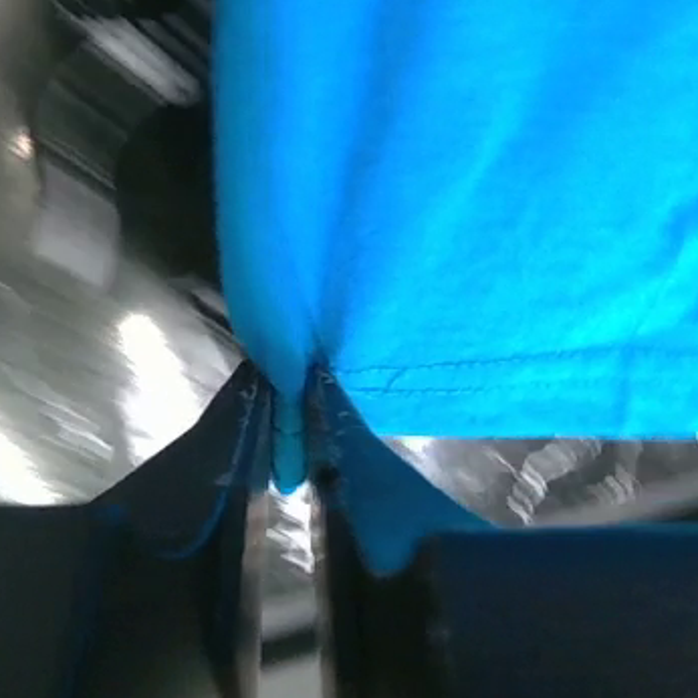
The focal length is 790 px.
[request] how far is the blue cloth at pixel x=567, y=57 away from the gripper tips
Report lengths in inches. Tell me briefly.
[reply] The fingertips are 3.0 inches from the blue cloth.
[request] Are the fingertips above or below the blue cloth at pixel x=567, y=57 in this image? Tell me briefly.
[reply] The fingertips appear below the blue cloth at pixel x=567, y=57 in the image.
